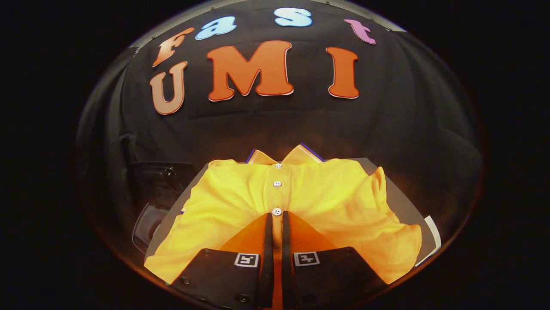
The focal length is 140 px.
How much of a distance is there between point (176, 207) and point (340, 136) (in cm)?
69.9

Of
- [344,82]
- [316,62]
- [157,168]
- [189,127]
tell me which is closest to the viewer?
[157,168]

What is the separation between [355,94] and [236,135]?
605 millimetres

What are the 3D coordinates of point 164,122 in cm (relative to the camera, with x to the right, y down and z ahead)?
(-65.8, -25.6, 58.2)

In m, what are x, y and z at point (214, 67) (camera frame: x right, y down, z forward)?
(-0.283, -0.469, 0.438)

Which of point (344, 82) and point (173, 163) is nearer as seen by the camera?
point (173, 163)

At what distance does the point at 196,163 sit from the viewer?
0.722 m

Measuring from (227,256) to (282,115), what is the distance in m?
0.592

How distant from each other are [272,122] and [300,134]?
14.0 cm

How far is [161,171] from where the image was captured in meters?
0.332

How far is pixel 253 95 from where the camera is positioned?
525mm

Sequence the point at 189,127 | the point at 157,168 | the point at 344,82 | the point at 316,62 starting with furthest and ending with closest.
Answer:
the point at 189,127 → the point at 344,82 → the point at 316,62 → the point at 157,168

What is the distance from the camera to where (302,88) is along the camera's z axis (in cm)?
51.1

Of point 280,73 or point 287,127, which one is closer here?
point 280,73

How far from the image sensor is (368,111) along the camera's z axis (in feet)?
1.835

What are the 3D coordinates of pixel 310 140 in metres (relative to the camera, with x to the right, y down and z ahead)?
(0.152, -0.111, 0.641)

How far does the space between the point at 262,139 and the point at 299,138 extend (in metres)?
0.170

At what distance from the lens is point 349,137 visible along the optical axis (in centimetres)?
63.6

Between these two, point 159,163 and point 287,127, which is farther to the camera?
point 287,127

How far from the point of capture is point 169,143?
0.661 meters

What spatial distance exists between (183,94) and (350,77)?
79.9 cm

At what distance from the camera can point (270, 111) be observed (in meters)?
0.566

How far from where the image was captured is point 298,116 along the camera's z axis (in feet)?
1.905
